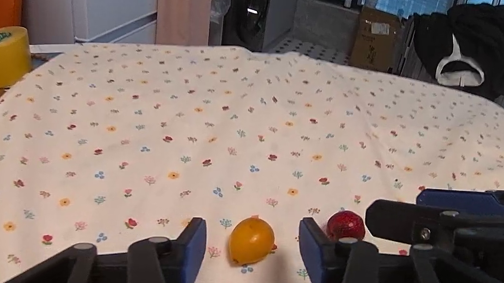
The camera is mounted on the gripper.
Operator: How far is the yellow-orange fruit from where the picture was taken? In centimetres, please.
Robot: ~18.3 cm.
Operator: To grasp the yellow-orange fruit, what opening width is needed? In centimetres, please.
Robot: ~2.6 cm.
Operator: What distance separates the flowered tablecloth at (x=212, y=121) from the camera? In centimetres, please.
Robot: ~30.0 cm.
